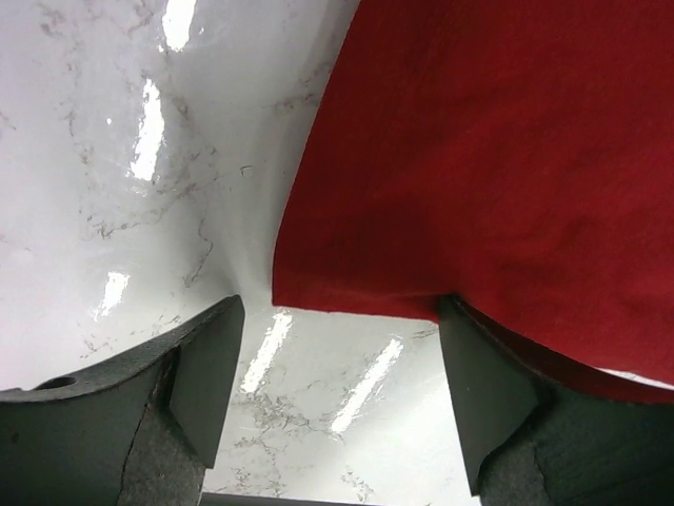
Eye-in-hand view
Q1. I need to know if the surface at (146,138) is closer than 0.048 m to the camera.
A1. No

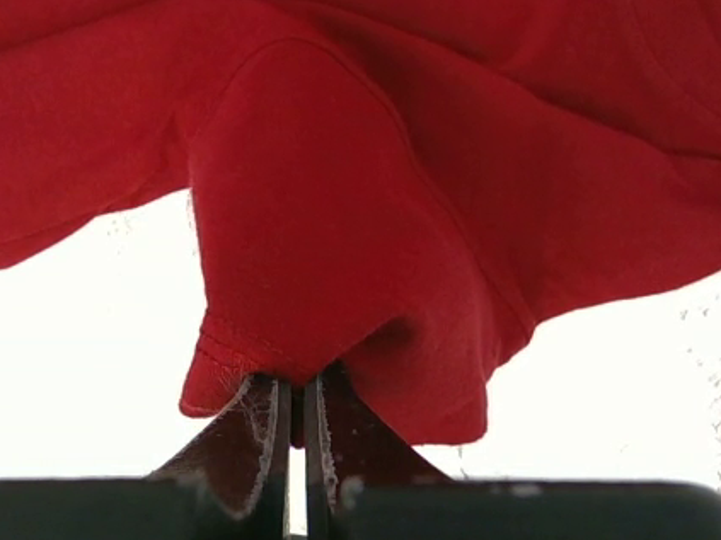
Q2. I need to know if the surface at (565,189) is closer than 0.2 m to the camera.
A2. No

